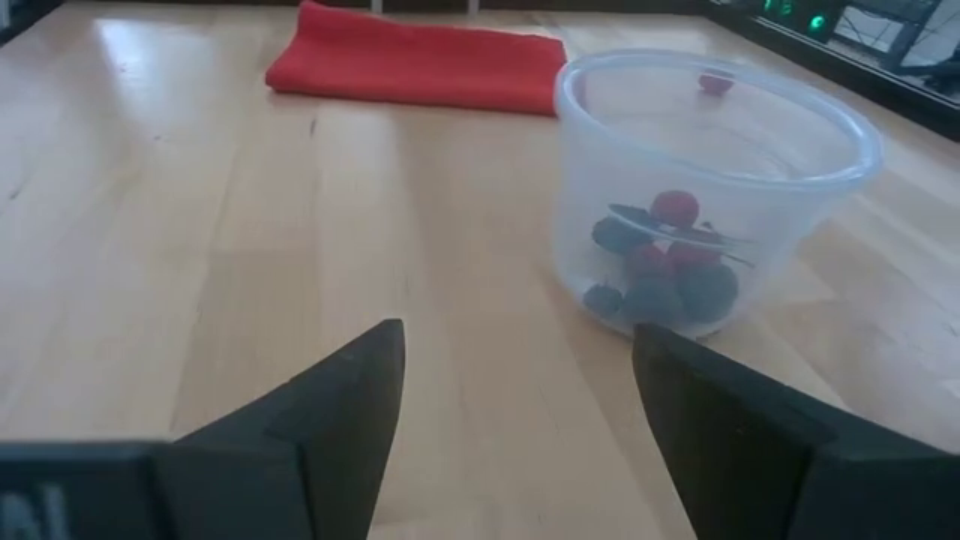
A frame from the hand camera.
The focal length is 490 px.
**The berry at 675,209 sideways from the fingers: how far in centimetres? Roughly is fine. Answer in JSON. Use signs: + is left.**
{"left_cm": -5}

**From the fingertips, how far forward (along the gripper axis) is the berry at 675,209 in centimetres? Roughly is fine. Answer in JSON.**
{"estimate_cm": 6}

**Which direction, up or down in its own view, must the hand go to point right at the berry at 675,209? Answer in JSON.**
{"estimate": "up"}

